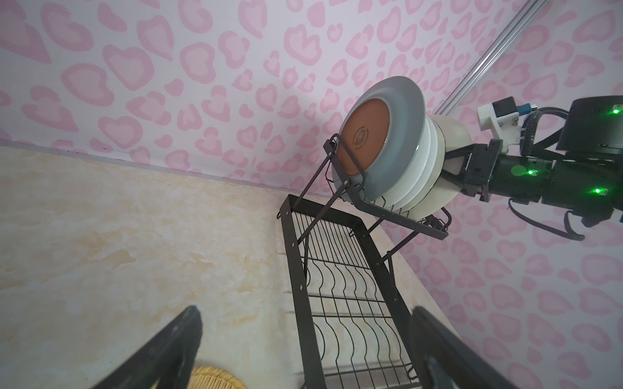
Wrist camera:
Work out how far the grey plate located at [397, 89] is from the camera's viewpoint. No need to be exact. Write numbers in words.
three hundred fifty-five millimetres
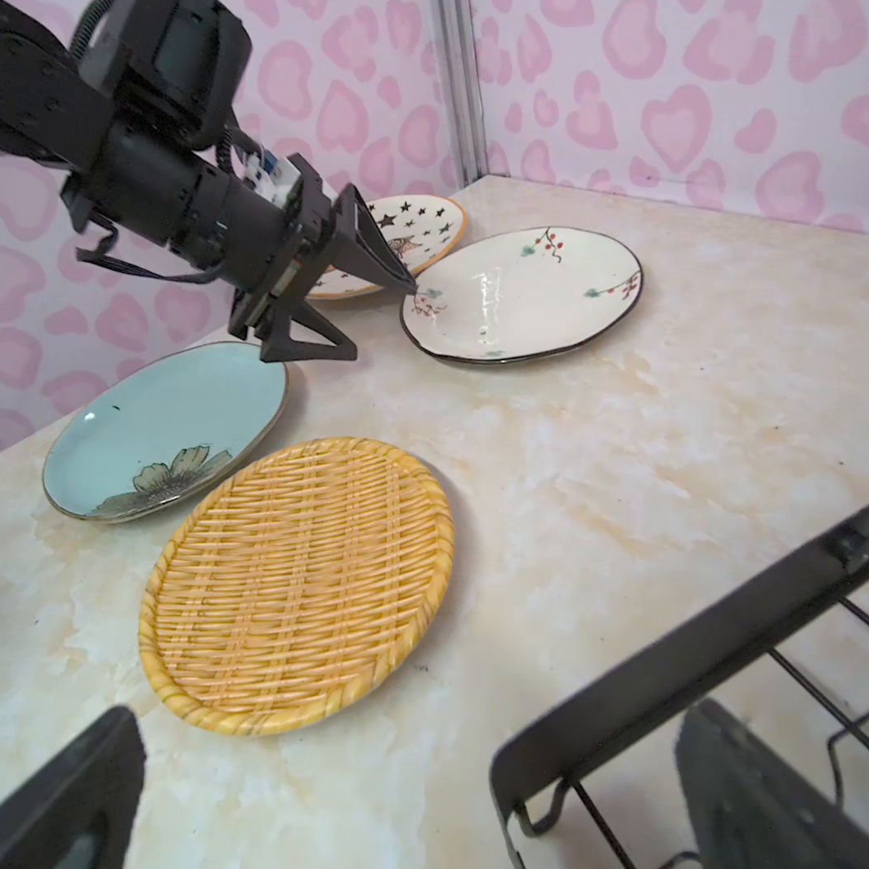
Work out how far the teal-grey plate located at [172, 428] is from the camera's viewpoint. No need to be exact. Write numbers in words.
four hundred fifty-four millimetres
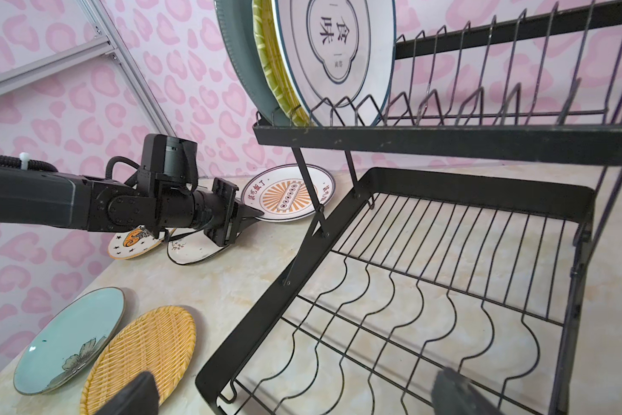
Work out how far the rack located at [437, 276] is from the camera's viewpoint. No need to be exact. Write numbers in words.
three hundred sixty-four millimetres
